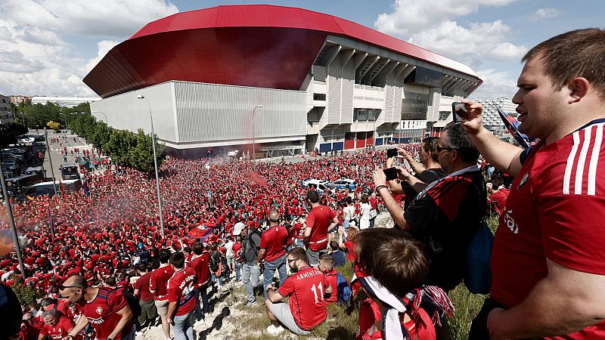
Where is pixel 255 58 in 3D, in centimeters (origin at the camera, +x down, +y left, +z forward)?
(-1428, 605, 3356)

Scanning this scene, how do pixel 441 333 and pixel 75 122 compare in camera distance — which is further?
pixel 75 122

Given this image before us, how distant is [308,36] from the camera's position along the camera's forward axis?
3288 cm

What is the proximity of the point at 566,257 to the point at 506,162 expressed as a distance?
1.36m

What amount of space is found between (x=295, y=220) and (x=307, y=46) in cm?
2864

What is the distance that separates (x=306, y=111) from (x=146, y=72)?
949 inches

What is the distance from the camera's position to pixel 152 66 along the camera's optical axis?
36.6m

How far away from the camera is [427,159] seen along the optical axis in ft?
12.0

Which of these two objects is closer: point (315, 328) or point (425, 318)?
point (425, 318)

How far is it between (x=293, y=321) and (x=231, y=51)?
34.4 metres

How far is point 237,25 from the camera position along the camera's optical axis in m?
30.2

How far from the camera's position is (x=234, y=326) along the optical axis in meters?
5.14

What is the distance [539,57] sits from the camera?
1.21 metres

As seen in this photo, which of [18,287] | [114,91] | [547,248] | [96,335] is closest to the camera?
[547,248]

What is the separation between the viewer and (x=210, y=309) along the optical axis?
6.02 meters

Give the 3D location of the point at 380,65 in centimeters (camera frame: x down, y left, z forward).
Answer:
(-1860, -1376, 4653)

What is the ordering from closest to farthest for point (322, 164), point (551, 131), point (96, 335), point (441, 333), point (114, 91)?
point (551, 131) < point (441, 333) < point (96, 335) < point (322, 164) < point (114, 91)

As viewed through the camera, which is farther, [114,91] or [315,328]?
[114,91]

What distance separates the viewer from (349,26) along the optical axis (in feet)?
127

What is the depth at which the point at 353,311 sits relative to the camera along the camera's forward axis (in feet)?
13.9

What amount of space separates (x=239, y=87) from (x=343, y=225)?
2712 cm

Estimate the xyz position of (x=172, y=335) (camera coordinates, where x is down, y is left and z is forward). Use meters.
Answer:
(3.41, 2.68, 5.38)

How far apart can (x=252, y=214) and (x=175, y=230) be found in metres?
3.36
